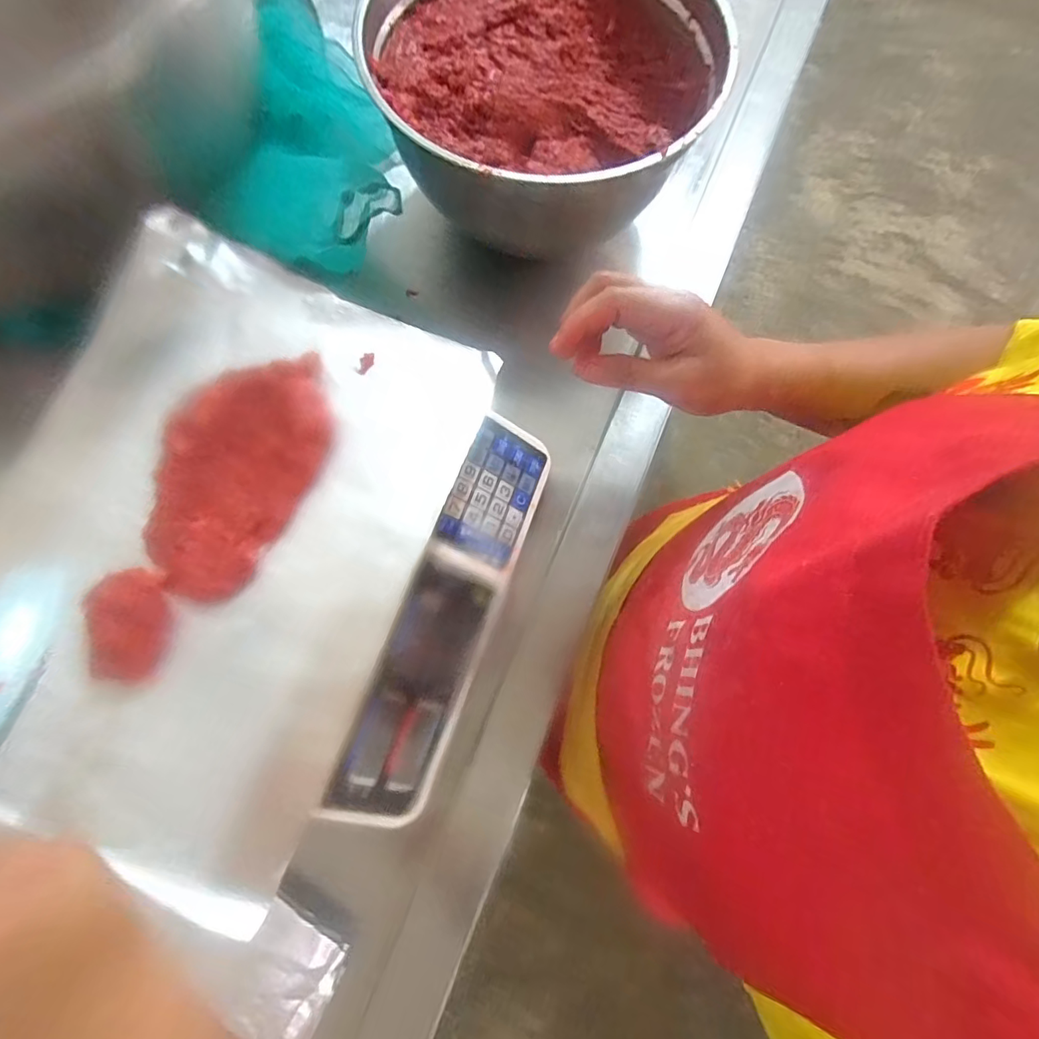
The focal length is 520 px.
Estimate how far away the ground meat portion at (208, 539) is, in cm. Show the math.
Opposite edges: (305, 353), (99, 679)
True size ~ 27.1 cm
Size in the image = sqrt((305 - 99)**2 + (679 - 353)**2) = 386 px
Depth = focal length * true size / size in the image = 520 * 27.1 / 386 = 36.5 cm
